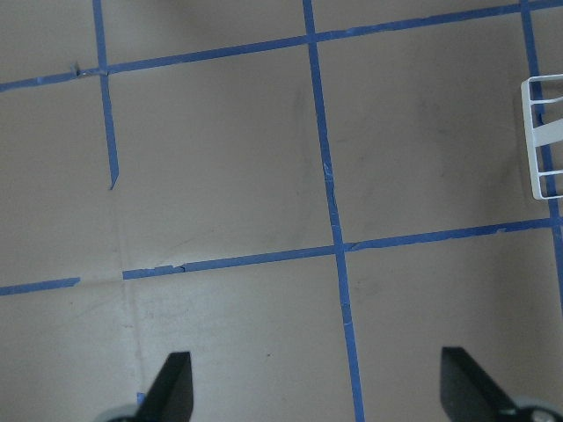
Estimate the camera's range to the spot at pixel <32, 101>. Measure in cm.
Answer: 48 cm
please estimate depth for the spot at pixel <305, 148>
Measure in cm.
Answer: 46 cm
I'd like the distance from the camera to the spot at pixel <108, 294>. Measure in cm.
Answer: 47 cm
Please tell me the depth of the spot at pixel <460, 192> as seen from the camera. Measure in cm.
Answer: 45 cm
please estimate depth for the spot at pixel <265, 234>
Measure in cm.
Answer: 46 cm
